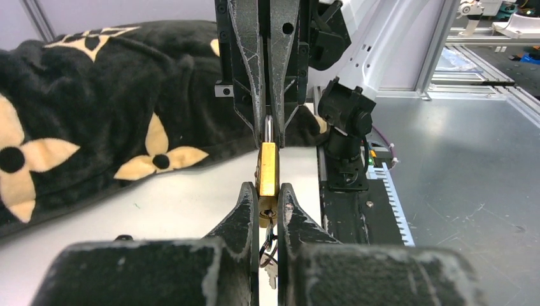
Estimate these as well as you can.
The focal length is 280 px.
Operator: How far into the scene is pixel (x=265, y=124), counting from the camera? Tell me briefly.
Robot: Pixel (x=265, y=124) sits 0.162 m from the camera.
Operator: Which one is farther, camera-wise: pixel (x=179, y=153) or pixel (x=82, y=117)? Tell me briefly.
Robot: From the camera's viewpoint, the farther of pixel (x=179, y=153) and pixel (x=82, y=117) is pixel (x=179, y=153).
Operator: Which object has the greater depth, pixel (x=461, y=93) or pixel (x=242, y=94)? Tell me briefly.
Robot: Of pixel (x=461, y=93) and pixel (x=242, y=94), the more distant from the viewpoint is pixel (x=461, y=93).
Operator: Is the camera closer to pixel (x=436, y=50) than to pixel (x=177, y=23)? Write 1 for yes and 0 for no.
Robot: 0
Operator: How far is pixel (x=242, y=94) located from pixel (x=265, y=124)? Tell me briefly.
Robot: The vector from pixel (x=242, y=94) to pixel (x=265, y=124) has a length of 0.068 m.
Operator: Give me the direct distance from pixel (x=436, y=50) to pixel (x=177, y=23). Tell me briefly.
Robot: As the crow flies, pixel (x=436, y=50) to pixel (x=177, y=23) is 0.624 m.
